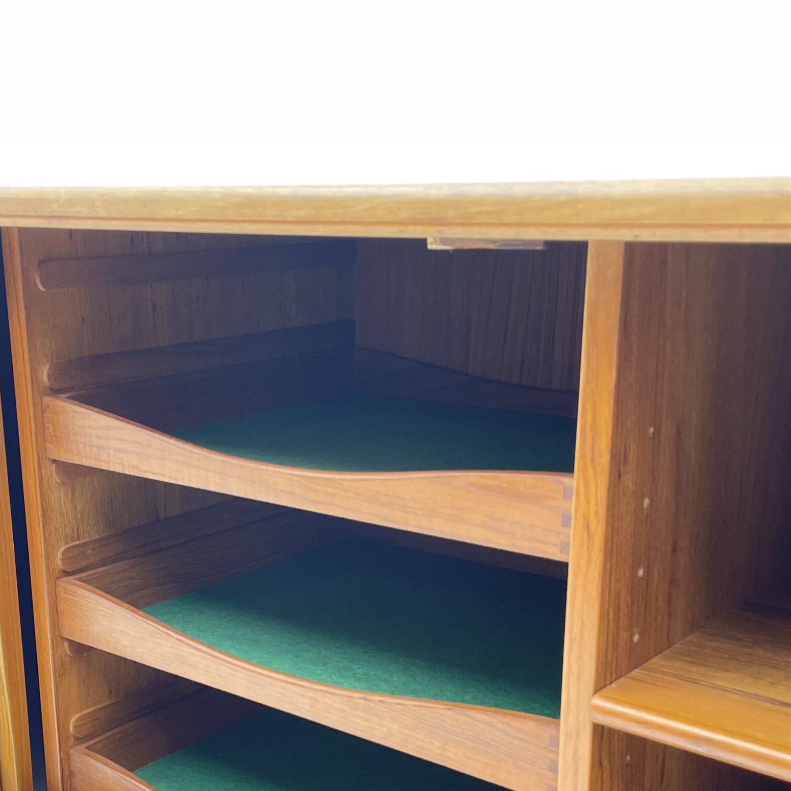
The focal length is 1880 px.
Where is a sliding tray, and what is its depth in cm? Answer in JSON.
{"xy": [330, 436], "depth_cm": 153.9}
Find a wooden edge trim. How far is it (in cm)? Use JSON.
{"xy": [330, 492], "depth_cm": 131.2}
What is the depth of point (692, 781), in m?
1.322
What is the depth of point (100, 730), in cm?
160.4
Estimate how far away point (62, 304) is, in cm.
149.6
